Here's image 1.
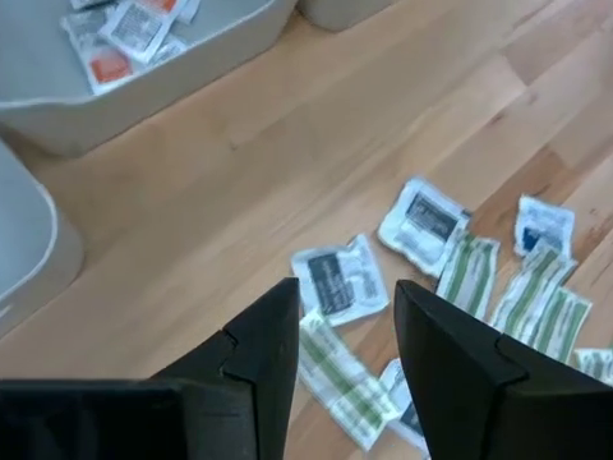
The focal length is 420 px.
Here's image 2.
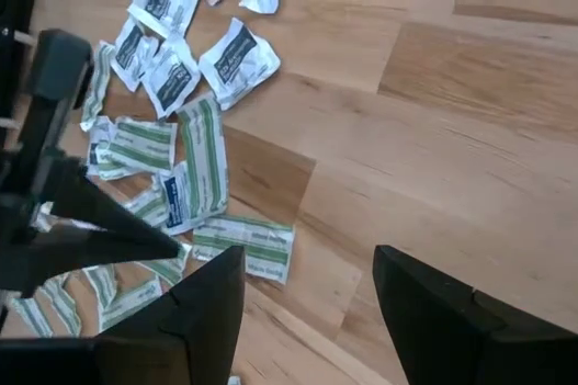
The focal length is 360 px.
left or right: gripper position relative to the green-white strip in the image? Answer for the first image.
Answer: left
